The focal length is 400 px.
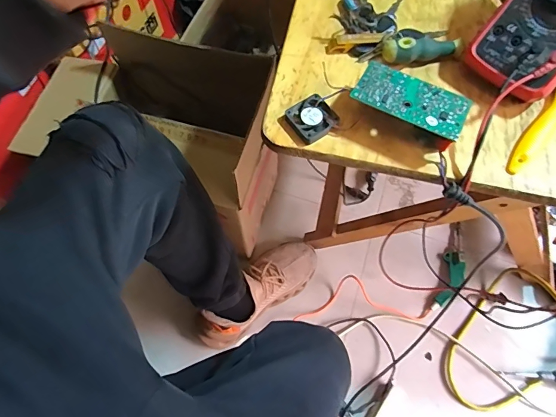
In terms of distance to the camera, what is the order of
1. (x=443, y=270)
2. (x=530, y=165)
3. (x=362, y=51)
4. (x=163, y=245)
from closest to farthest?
(x=530, y=165)
(x=362, y=51)
(x=163, y=245)
(x=443, y=270)

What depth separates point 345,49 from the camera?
1.368ft

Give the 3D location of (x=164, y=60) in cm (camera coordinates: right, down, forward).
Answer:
(-19.7, -25.8, 68.6)

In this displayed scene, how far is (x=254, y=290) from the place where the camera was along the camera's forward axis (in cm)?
74.8

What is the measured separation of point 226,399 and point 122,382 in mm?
128

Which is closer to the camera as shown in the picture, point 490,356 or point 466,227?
point 490,356

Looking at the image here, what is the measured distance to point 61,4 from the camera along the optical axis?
22.8 cm

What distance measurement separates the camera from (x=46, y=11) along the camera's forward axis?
22.7cm

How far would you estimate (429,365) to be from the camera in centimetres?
79.7

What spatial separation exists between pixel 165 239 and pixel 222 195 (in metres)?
0.12

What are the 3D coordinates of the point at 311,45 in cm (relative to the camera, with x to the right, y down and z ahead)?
(3.6, -17.4, 42.4)

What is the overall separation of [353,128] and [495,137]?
13.7 centimetres

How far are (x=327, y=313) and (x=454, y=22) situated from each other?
59.5cm

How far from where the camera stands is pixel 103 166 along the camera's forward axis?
0.43 meters

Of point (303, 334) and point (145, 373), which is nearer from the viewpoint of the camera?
point (145, 373)

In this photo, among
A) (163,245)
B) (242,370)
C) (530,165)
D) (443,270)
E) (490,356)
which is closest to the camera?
(530,165)

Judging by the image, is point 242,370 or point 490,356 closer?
point 242,370

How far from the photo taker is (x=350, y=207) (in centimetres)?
92.1

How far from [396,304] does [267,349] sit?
43.0cm

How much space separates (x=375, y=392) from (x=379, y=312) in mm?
157

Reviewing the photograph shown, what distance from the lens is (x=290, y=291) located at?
33.00 inches

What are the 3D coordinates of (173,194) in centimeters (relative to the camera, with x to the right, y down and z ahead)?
(-13.8, -1.8, 52.1)

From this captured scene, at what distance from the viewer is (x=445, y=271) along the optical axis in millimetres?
883
